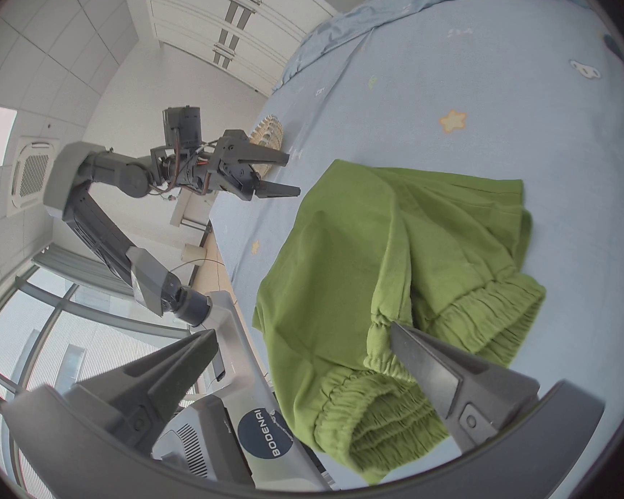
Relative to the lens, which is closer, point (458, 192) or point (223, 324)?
point (458, 192)

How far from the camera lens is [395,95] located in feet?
0.765

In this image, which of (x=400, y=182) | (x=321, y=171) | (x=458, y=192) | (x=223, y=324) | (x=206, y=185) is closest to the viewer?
(x=458, y=192)

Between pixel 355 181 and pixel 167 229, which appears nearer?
pixel 355 181

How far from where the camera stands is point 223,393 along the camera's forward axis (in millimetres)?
235

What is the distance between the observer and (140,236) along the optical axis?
2.497m

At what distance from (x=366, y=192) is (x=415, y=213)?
0.054 m

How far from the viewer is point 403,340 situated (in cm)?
8.0

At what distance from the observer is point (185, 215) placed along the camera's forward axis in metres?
2.826

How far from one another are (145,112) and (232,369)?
12.603 ft

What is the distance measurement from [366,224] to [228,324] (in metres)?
0.385

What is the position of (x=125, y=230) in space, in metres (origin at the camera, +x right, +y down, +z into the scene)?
(-3.212, -0.284, 2.313)

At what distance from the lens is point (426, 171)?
17.3 centimetres

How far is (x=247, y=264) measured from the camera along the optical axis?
43.0 cm

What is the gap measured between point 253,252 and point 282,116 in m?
0.556

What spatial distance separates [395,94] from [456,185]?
0.692 feet

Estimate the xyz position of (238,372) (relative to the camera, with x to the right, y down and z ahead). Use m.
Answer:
(-0.131, 0.229, 0.295)

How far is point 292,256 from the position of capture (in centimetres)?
22.1

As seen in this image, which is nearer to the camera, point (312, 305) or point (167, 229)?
point (312, 305)

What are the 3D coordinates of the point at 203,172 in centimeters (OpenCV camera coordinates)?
(-15.3, -10.8, 22.8)

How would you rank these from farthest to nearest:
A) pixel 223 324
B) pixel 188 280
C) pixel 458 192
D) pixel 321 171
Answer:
pixel 188 280, pixel 223 324, pixel 321 171, pixel 458 192

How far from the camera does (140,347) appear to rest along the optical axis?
183.0 centimetres

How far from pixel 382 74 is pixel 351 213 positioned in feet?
1.072
